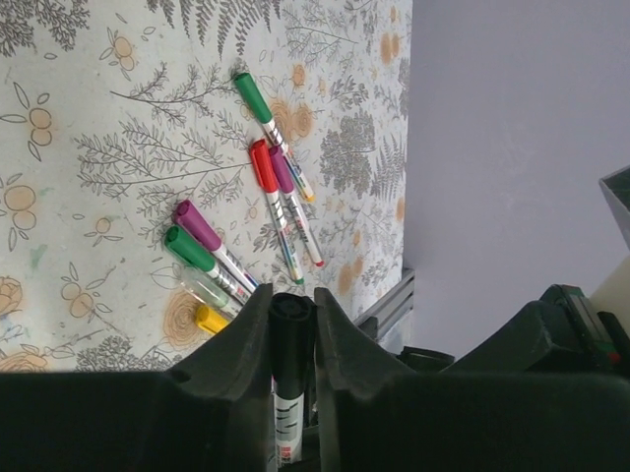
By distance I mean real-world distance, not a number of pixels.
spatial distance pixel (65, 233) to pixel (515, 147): 63.6 cm.
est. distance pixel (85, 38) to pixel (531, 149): 62.2 cm.
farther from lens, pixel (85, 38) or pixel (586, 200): Pixel (586, 200).
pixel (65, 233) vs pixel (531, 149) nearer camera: Pixel (65, 233).
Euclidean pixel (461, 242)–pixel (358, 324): 27.3 cm.
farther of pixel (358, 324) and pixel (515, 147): Pixel (515, 147).
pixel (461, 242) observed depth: 72.9 cm.
